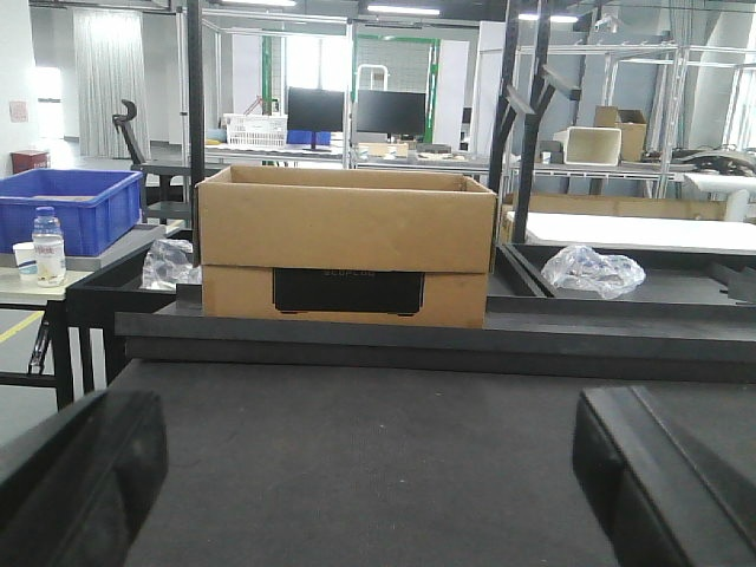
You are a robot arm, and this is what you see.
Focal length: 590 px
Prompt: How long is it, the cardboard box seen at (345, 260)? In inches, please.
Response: 17.2 in

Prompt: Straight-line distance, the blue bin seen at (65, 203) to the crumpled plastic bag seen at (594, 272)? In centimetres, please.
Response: 140.1 cm

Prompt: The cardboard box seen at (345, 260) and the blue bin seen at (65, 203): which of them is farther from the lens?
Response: the blue bin

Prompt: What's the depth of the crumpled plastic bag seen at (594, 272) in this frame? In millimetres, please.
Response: 1660 mm

